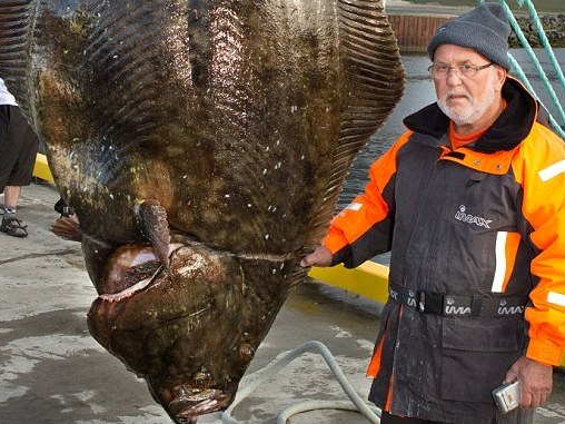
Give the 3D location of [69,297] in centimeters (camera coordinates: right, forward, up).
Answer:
(-133, 651, -53)

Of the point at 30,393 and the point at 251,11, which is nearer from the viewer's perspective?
the point at 251,11

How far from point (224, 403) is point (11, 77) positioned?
95cm

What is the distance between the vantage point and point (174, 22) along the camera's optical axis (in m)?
2.28

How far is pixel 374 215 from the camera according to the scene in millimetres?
3478

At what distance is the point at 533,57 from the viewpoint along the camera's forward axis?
177 inches

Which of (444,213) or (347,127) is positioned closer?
(347,127)

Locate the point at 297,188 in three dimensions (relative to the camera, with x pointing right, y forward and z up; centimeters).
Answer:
(4, 250, 6)

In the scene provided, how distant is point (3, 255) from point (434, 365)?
497cm

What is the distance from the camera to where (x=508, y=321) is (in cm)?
313

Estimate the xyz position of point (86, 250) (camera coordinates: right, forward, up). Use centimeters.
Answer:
(-47, 251, -9)

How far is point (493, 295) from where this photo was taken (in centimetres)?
311

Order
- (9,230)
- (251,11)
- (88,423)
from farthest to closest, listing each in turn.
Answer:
(9,230), (88,423), (251,11)

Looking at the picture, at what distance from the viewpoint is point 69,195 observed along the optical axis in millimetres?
2498

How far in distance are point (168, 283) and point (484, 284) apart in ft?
3.70

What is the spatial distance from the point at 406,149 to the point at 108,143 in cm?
126

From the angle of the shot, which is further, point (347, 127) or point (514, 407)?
point (514, 407)

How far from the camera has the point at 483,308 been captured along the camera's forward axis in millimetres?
3107

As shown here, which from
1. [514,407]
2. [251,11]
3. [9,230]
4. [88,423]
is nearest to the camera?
[251,11]

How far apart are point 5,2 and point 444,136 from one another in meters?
1.41

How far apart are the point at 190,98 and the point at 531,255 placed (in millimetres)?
1300

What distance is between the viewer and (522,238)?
308 centimetres

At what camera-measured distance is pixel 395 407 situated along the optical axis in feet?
10.7
